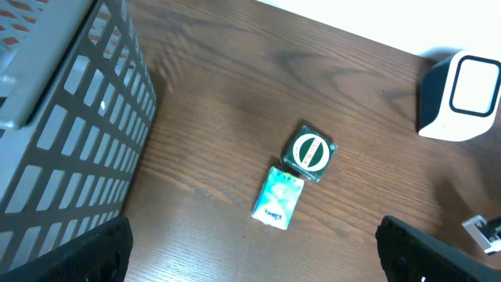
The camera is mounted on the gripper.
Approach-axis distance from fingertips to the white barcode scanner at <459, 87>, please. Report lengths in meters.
Approximately 0.298m.
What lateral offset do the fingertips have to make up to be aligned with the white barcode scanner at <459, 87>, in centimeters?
Roughly 30.6cm to the right for the white barcode scanner at <459, 87>.
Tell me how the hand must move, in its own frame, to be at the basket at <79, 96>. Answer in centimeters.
Using the gripper's own axes, the move from the fingertips to the basket at <79, 96> is 11.3cm to the left, 2.6cm up and 9.0cm forward.
